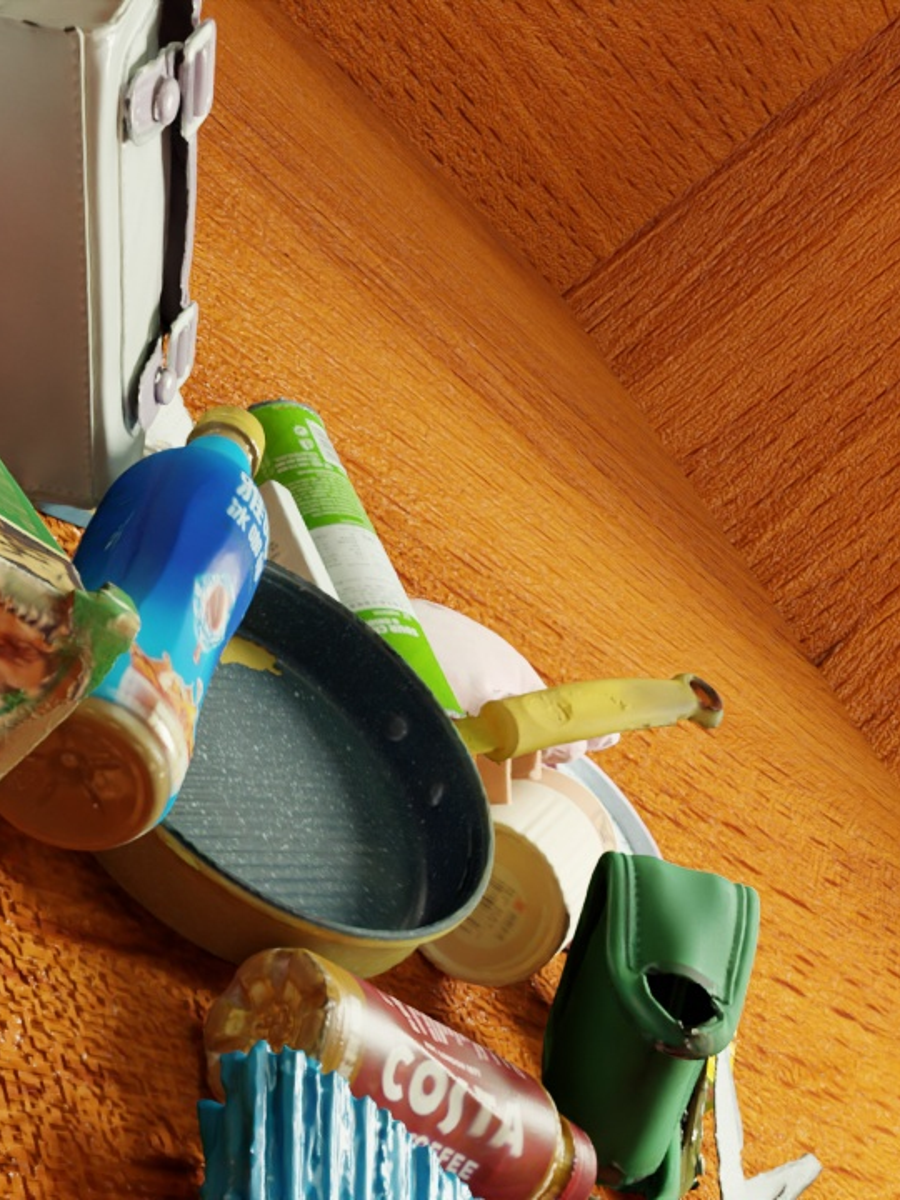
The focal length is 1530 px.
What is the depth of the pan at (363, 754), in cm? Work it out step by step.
Opposite edges: (101, 861), (716, 698)
Actual size across the view: about 26.6 cm
Size in the image = sqrt((716 - 101)^2 + (861 - 698)^2) = 636 px
Depth = focal length * actual size / size in the image = 1530 * 26.6 / 636 = 64.0 cm
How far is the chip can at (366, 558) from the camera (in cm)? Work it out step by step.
Opposite edges: (297, 404), (452, 717)
Actual size across the view: about 18.3 cm
Size in the image = sqrt((452 - 297)^2 + (717 - 404)^2) = 349 px
Depth = focal length * actual size / size in the image = 1530 * 18.3 / 349 = 80.2 cm
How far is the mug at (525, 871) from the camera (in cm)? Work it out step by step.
Opposite edges: (577, 780), (472, 984)
Actual size across the view: about 10.9 cm
Size in the image = sqrt((577 - 472)^2 + (984 - 780)^2) = 229 px
Depth = focal length * actual size / size in the image = 1530 * 10.9 / 229 = 72.8 cm
